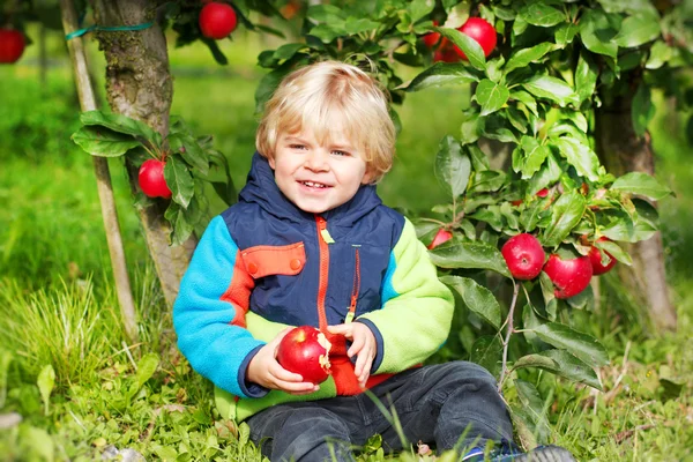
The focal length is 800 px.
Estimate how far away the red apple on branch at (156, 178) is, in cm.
234.4
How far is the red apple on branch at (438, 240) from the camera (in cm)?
248.4
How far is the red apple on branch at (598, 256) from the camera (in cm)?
246.7
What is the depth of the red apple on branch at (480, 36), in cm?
252.1
